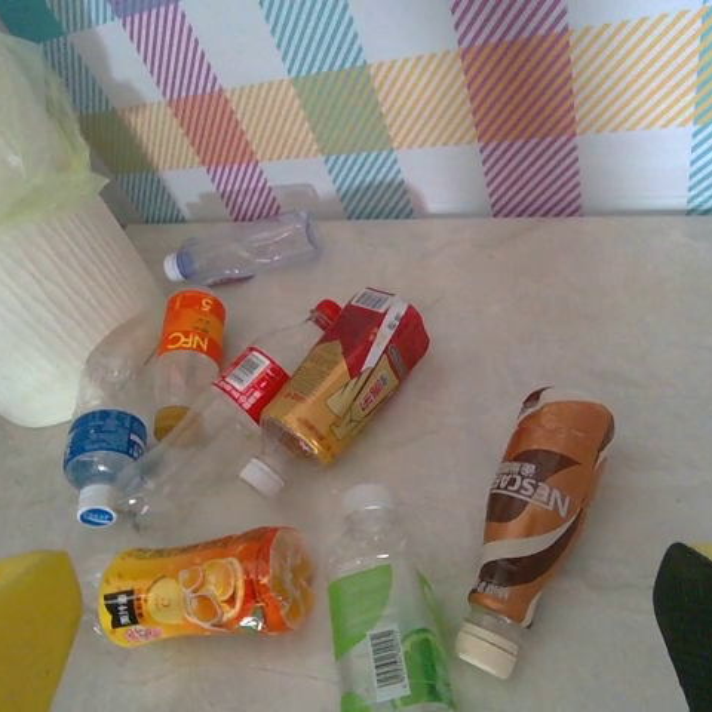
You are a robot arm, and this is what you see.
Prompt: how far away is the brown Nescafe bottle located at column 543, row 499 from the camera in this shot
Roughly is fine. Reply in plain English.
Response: The depth of the brown Nescafe bottle located at column 543, row 499 is 32 cm.

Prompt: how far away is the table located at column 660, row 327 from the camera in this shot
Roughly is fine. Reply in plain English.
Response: The depth of the table located at column 660, row 327 is 43 cm.

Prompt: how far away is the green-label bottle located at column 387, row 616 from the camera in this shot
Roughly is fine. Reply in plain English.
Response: The depth of the green-label bottle located at column 387, row 616 is 31 cm.

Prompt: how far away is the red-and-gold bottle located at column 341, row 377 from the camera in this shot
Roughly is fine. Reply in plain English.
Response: The depth of the red-and-gold bottle located at column 341, row 377 is 43 cm.

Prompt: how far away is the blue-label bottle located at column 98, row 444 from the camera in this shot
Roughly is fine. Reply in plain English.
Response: The depth of the blue-label bottle located at column 98, row 444 is 47 cm.

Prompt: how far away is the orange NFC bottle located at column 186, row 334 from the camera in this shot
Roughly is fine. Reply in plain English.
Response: The depth of the orange NFC bottle located at column 186, row 334 is 53 cm.

